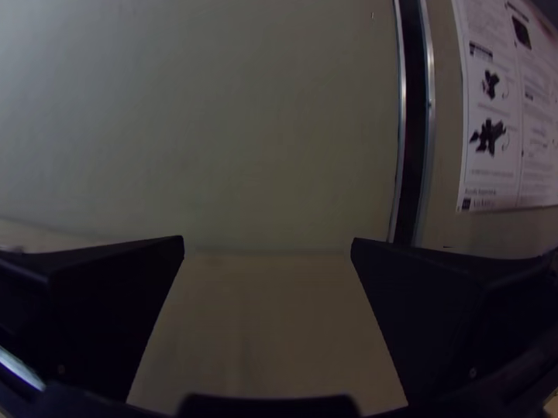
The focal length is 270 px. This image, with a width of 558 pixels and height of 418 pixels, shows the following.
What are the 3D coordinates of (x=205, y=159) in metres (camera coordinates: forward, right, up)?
(0.541, -0.155, 0.102)

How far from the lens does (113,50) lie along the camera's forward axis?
1.494 feet

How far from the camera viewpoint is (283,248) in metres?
0.602

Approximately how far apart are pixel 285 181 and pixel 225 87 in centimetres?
24.1

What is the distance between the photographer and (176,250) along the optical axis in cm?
10.0

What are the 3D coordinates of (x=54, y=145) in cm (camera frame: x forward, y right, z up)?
(48.6, -57.1, 14.1)

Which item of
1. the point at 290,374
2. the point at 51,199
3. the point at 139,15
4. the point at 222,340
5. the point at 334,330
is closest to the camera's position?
the point at 290,374

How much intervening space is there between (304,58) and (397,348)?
0.578 metres

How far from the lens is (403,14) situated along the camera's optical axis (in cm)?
49.4

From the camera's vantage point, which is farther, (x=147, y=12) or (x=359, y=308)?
(x=147, y=12)

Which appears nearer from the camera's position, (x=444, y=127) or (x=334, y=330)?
(x=334, y=330)

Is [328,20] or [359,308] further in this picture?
[328,20]

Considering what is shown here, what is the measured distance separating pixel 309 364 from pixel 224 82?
52.9 cm

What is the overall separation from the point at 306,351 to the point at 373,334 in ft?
0.319

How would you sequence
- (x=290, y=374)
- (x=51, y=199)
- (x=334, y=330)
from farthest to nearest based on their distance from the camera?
1. (x=51, y=199)
2. (x=334, y=330)
3. (x=290, y=374)

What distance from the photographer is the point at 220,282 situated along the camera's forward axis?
1.426 ft

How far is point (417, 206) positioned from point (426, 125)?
8.13 inches

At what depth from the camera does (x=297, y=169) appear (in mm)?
568

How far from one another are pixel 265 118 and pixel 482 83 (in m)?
0.648

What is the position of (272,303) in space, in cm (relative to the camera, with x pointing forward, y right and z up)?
(39.1, -0.9, -14.5)

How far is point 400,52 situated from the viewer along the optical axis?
52.3 centimetres

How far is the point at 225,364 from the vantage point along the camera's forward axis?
0.258 metres

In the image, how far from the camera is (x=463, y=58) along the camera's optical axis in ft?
1.712
